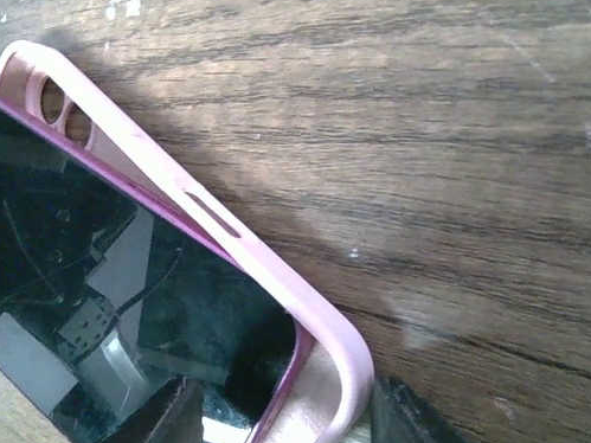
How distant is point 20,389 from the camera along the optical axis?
0.13 m

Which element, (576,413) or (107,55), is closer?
(576,413)

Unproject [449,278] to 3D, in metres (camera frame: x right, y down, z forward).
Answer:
(0.030, 0.011, 0.090)

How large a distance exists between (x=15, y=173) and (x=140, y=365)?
0.07 meters

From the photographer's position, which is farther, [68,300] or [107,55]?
[107,55]

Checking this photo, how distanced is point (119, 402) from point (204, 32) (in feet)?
0.32

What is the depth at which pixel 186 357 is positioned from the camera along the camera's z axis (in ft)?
0.34

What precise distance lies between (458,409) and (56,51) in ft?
0.49

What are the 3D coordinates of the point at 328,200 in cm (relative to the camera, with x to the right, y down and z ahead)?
(0.7, -0.5, 10.3)

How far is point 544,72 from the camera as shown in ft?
0.27

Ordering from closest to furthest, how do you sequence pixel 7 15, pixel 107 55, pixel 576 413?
pixel 576 413 → pixel 107 55 → pixel 7 15

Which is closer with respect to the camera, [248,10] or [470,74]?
[470,74]

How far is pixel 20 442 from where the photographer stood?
17.2 cm

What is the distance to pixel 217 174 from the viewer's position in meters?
0.12

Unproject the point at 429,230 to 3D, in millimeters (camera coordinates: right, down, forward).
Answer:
(26, 2, 92)

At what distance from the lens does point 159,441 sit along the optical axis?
6.6 cm

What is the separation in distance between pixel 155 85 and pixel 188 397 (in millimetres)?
85

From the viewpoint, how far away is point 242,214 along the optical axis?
0.12m

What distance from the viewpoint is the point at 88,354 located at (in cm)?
11.6

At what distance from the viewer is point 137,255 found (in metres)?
0.11

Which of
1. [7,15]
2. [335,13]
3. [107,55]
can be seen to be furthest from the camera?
[7,15]

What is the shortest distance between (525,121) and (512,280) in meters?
0.03
